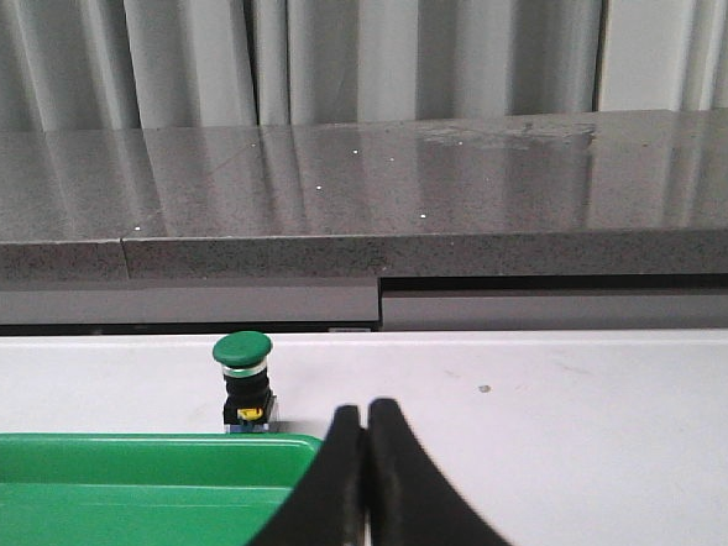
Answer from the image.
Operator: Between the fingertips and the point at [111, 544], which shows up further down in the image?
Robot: the point at [111, 544]
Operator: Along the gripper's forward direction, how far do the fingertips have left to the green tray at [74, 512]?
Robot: 20cm
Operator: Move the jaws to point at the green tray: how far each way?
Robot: left 18cm and down 19cm
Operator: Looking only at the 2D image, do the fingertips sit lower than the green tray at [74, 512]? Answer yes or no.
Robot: no
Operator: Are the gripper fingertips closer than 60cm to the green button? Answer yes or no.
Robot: yes
